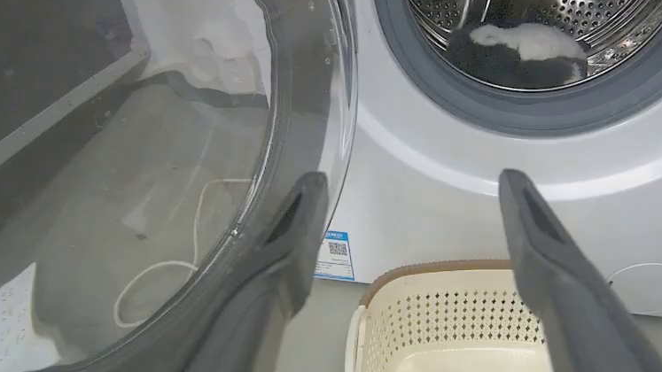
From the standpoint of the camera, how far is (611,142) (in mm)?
423

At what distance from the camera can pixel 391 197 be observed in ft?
1.800

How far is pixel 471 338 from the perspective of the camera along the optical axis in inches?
23.27

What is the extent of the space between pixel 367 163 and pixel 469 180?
126 millimetres

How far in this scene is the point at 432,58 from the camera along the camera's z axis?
44.3 cm

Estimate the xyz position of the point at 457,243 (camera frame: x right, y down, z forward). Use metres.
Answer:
(0.168, 0.078, 0.565)

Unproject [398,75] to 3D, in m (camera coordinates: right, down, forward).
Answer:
(0.072, -0.119, 0.459)

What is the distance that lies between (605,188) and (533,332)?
23.9cm

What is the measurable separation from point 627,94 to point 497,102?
136 millimetres

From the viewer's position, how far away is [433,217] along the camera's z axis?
549mm

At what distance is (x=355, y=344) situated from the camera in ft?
1.492

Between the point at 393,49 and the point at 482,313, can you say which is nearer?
the point at 393,49

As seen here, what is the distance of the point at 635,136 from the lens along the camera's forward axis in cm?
40.9

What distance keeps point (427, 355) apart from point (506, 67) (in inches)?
16.17

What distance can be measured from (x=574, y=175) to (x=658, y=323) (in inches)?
12.53

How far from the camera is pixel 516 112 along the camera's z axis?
446 mm

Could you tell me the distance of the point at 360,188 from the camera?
554 mm

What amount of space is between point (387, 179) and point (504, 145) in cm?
14.8

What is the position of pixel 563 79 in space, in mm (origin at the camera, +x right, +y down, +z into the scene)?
(287, -133, 490)
